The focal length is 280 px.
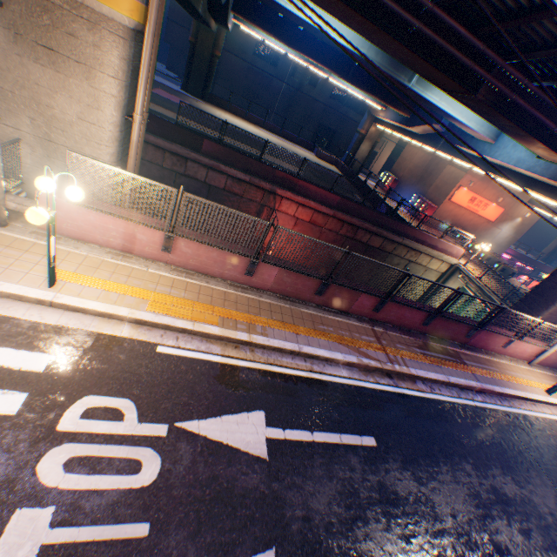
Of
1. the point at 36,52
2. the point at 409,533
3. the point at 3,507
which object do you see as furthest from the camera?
the point at 36,52

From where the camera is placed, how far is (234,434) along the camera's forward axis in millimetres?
5148

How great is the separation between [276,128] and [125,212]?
33.4 metres

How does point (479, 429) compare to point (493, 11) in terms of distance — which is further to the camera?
point (493, 11)

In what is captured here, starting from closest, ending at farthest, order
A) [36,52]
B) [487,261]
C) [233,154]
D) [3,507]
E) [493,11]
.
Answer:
1. [3,507]
2. [36,52]
3. [493,11]
4. [233,154]
5. [487,261]

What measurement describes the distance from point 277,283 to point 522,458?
8658 millimetres

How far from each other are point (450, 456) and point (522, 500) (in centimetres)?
195

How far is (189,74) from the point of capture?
101ft

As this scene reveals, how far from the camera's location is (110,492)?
3855 mm

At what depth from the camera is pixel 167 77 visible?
37.6 meters

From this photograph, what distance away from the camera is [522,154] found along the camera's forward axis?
626 inches

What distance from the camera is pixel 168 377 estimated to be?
5469mm

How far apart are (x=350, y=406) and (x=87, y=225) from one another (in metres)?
7.78

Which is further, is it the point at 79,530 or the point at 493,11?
the point at 493,11

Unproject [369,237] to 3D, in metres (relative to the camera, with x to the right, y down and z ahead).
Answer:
(6.66, -3.03, 20.39)

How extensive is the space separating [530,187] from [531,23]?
1155 centimetres

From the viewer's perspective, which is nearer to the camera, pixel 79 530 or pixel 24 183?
pixel 79 530

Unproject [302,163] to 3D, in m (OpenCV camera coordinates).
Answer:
(1.46, -7.03, 16.97)

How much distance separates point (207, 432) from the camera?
16.4ft

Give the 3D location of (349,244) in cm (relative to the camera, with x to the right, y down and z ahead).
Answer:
(526, -248, 2064)

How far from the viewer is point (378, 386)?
7773 millimetres

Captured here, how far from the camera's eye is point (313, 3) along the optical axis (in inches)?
406

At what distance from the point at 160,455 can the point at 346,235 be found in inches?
711
